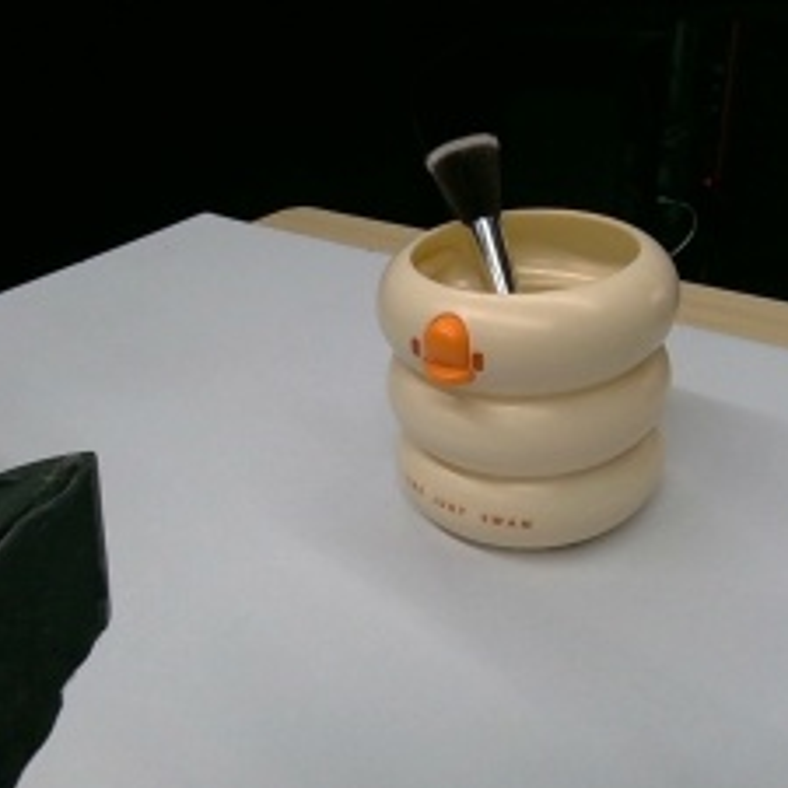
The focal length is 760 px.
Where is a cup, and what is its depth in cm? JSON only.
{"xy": [530, 372], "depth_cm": 23.0}
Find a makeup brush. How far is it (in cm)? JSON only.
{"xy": [464, 166], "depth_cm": 27.6}
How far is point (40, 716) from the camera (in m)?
0.069
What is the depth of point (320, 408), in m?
0.377
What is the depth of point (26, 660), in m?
0.066
